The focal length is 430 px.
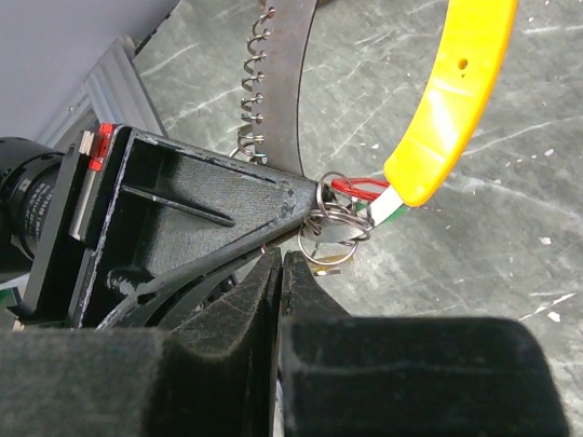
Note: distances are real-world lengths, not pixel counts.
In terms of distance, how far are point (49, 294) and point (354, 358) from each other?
17.8 cm

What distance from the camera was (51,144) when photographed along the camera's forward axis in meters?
0.670

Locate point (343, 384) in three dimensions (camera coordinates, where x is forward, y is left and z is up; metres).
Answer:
(0.032, -0.004, -0.012)

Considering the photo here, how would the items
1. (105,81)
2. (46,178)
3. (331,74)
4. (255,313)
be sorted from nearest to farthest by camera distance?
(255,313) < (46,178) < (331,74) < (105,81)

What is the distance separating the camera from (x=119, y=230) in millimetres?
174

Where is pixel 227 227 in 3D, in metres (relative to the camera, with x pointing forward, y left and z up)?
(0.163, 0.024, -0.003)

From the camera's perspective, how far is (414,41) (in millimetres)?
383

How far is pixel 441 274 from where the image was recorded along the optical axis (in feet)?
1.215

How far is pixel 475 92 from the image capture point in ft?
0.347

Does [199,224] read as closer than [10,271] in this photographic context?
Yes

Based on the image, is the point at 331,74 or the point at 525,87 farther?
the point at 331,74

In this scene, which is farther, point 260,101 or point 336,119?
point 336,119

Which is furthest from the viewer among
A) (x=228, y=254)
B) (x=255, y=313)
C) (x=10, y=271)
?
(x=10, y=271)

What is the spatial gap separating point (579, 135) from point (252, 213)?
293 mm

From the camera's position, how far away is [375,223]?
0.443 feet

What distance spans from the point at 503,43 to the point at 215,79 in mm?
443

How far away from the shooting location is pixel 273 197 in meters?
0.154

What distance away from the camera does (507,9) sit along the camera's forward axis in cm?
9.8

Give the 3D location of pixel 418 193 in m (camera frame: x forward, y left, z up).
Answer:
(0.121, -0.036, 0.007)

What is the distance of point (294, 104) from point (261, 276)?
70 millimetres

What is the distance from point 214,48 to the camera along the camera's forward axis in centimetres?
50.4

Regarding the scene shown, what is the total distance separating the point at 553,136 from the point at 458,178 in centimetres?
7.9

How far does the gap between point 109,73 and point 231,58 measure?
215 millimetres
